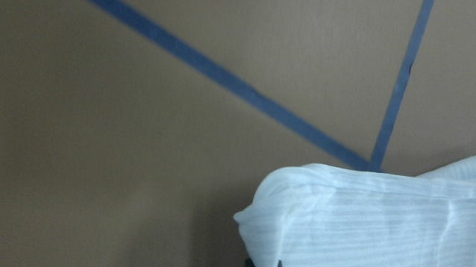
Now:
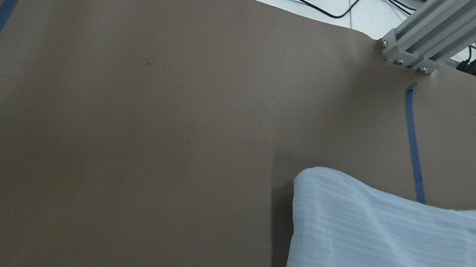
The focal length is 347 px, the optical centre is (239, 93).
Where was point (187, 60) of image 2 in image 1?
out of view
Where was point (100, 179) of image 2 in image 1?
out of view
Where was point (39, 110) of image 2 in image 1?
out of view
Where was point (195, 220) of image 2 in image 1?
out of view
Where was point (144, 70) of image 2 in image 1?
out of view
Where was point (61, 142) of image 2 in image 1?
out of view
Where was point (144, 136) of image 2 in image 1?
out of view
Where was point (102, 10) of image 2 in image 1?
out of view
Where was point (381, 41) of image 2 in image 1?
out of view
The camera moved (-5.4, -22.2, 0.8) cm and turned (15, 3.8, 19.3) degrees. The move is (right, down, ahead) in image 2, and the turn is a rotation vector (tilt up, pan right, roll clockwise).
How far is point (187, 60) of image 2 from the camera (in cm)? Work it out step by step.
Same point in image 1: out of view, so can't triangulate
Depth: about 31.6 cm
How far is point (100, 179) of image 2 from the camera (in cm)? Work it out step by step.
Same point in image 1: out of view, so can't triangulate
Depth: about 24.6 cm
